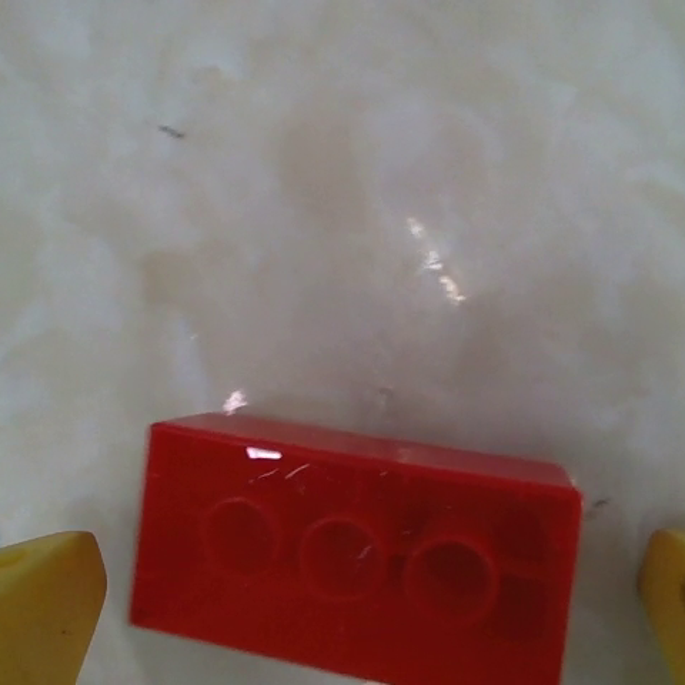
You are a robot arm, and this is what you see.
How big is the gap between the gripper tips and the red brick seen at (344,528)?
1.4 cm

